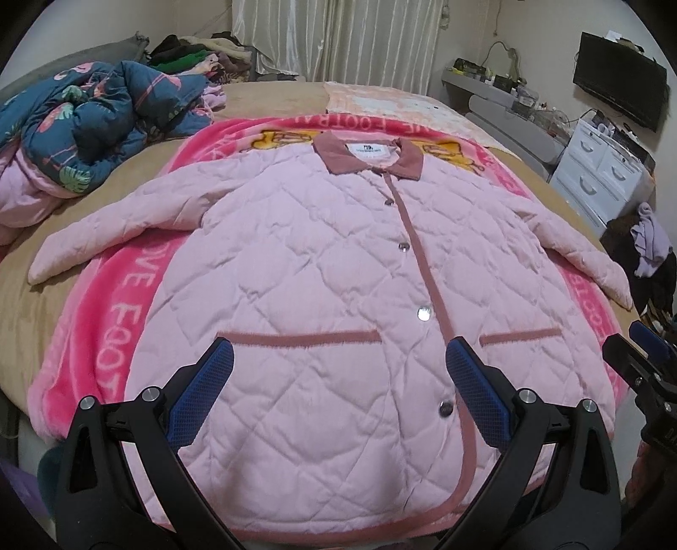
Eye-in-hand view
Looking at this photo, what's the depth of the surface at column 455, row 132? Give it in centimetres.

It's about 83.7 cm away.

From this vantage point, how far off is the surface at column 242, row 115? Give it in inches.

Around 31.1 in.

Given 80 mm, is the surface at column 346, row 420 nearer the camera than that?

No.

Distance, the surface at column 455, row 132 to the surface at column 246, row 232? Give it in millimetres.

Looks like 917 mm.

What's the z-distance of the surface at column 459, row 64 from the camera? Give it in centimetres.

Somewhere near 196.9 cm.

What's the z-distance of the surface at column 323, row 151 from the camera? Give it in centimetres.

It's roughly 46.4 cm from the lens.

